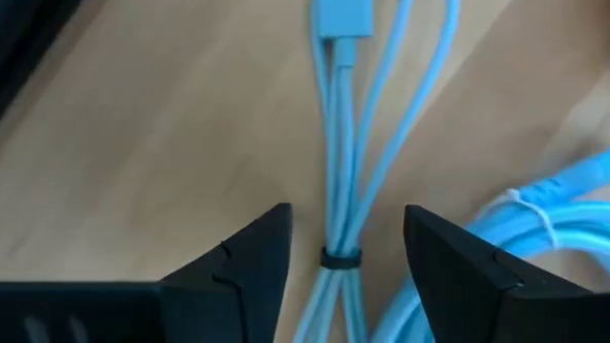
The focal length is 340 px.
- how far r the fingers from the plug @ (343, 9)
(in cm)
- The gap is 6.3 centimetres.
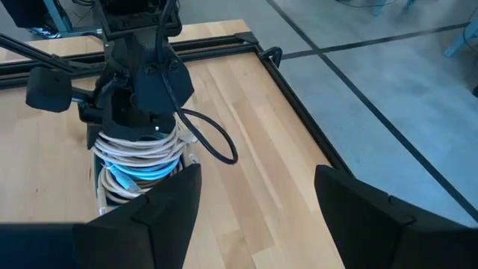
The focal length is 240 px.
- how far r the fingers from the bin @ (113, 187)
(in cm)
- The gap is 32.7 centimetres.
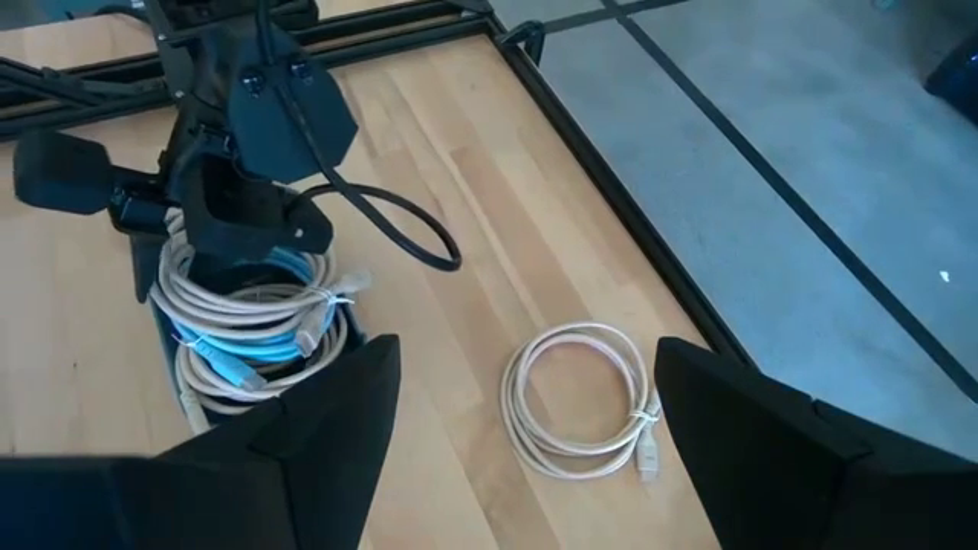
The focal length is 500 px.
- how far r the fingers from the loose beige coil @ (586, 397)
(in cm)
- The gap is 40.2 centimetres.
